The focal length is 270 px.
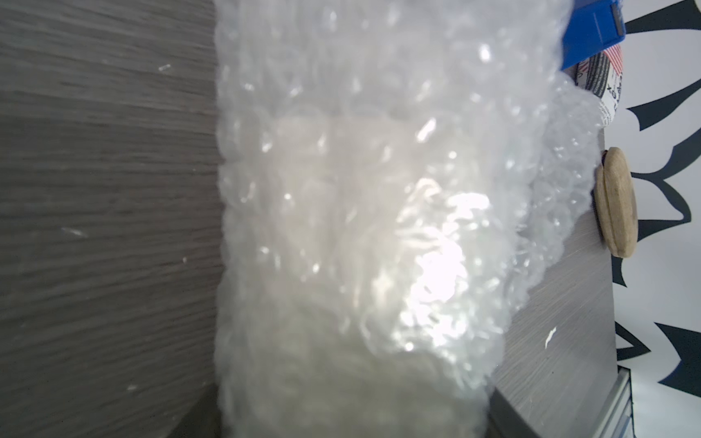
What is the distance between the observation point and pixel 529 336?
0.269 m

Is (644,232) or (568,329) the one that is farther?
(644,232)

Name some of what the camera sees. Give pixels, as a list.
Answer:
- cream-white vase (328, 187)

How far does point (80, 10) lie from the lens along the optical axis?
7.5cm

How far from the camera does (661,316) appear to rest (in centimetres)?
49.8

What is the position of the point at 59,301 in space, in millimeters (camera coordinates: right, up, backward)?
(-82, -22, -75)

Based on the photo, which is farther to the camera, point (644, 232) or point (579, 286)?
point (644, 232)

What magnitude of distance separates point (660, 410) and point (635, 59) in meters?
0.582

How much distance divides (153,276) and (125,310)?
11 millimetres

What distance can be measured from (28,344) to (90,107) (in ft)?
0.206

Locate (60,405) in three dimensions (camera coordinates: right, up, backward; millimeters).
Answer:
(-81, -49, -77)

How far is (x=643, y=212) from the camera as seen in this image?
1.623 ft

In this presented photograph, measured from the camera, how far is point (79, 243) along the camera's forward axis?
77 millimetres

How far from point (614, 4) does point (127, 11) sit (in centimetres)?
35.4

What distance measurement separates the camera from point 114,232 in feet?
0.268

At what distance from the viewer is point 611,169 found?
0.390 m

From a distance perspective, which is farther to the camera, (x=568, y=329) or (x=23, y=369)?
(x=568, y=329)

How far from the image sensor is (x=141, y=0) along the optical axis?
83 mm
